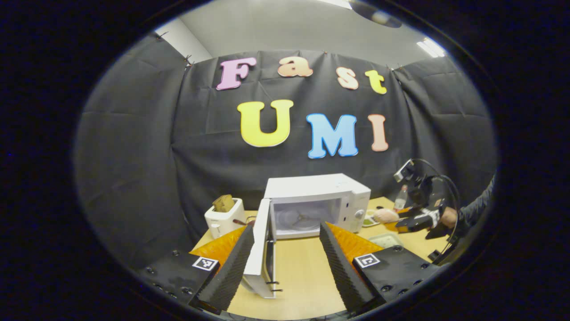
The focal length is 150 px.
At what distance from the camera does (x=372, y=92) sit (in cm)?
86.3

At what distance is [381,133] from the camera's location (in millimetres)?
902

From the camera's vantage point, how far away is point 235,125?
31.81 inches

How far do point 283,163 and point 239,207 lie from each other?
407 mm

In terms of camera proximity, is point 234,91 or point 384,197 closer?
point 234,91

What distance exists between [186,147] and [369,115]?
4.366 ft

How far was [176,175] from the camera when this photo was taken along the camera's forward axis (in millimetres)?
765

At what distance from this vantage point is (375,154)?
914 mm

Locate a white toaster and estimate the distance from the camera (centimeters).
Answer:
(221, 216), 51.3 centimeters

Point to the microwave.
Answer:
(318, 203)

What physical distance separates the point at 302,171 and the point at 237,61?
1074 millimetres

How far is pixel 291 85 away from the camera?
82.9cm

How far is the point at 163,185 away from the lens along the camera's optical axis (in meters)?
0.623

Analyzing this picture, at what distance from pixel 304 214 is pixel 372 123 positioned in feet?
2.882

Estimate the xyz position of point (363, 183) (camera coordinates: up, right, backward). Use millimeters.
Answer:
(-168, 582, -924)

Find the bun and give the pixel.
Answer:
(385, 215)

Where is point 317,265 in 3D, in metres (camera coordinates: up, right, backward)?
(-0.437, 0.126, -0.398)

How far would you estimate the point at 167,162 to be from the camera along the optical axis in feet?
2.227

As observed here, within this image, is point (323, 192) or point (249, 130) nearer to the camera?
point (323, 192)
